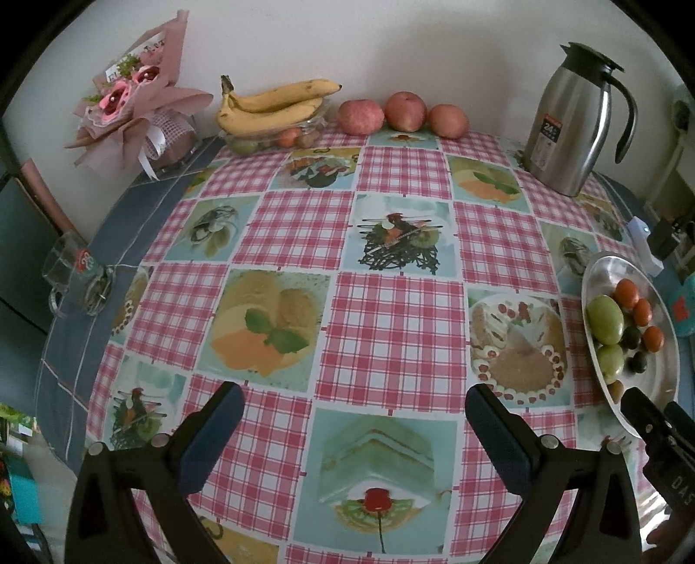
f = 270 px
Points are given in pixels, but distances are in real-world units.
Between the spot at pixel [164, 124] and the spot at pixel [348, 506], the distance is 59.7 cm.
Depth-wise, the spot at pixel [537, 195] exceeds the spot at pixel [195, 450] by 24.3 cm.
In camera coordinates, the spot at pixel [348, 506] has a depth of 15.8 cm.
The camera is separated from the spot at pixel [350, 224] by 29.1 cm.
